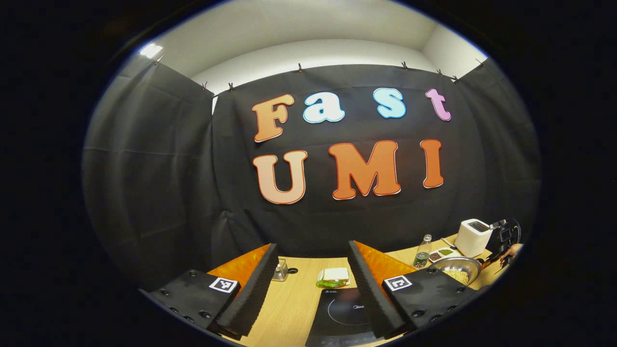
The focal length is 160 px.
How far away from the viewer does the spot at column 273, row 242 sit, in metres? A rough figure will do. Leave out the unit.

0.85

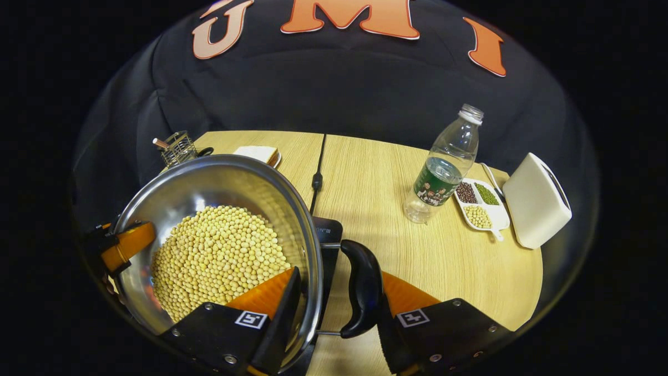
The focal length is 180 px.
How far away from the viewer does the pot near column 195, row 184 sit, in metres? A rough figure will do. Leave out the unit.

0.18

